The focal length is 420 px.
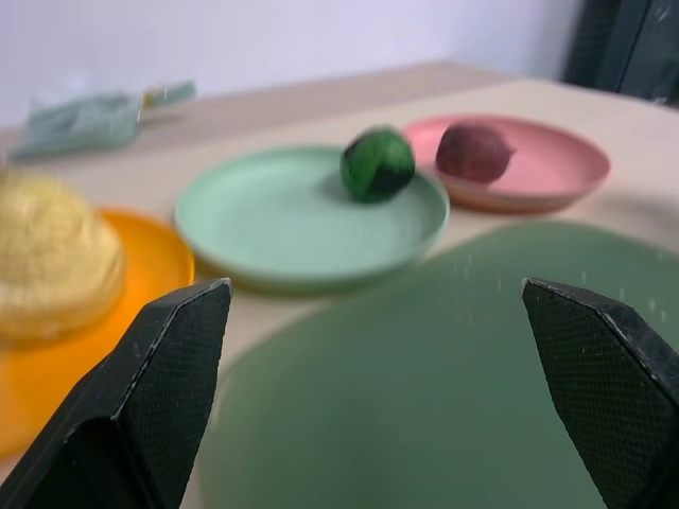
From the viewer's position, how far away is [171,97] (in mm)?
493

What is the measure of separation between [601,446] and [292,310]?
18.0 centimetres

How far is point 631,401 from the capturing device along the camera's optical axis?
0.064m

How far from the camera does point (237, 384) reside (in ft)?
0.631

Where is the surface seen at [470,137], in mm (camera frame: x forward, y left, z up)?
(342, -107, 97)

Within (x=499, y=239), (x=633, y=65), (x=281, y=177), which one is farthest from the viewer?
(x=633, y=65)

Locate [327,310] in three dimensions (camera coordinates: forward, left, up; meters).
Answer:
(0.237, 0.007, -0.030)

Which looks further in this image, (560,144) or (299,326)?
(560,144)

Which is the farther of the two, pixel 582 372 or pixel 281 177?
pixel 281 177

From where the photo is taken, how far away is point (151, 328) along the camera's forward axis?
6.8 centimetres

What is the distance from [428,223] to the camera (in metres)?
0.303

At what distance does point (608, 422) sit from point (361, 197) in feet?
0.900

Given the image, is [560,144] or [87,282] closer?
[87,282]

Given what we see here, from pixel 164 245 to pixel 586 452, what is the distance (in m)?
0.254

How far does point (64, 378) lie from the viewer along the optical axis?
19.3cm

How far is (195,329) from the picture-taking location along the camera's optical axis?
0.078 meters

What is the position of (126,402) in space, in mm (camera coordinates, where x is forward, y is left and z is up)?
(57, 29, -20)

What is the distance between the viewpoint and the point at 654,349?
0.064m

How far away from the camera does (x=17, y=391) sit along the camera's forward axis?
0.614 ft

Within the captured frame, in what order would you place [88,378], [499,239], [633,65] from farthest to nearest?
[633,65] > [499,239] > [88,378]

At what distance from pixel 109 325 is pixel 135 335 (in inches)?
7.13

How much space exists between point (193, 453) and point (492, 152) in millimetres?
325

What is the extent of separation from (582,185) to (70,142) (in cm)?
50.2
